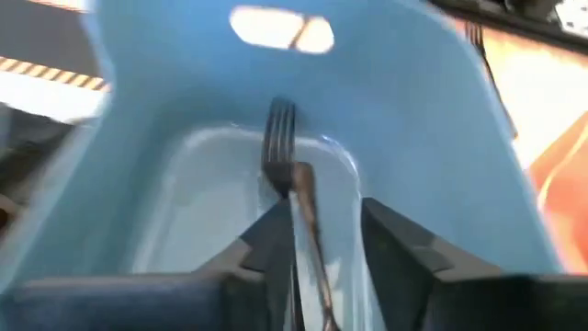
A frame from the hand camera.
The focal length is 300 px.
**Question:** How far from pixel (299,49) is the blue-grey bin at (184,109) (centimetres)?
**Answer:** 9.2 cm

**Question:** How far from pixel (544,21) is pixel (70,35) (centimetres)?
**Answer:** 53.9 cm

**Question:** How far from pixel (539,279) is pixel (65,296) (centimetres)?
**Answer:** 5.8 cm

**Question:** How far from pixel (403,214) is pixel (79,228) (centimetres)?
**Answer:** 17.2 cm

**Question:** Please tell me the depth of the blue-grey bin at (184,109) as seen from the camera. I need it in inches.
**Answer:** 8.4 in

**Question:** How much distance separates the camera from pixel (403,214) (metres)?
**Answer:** 0.183 m

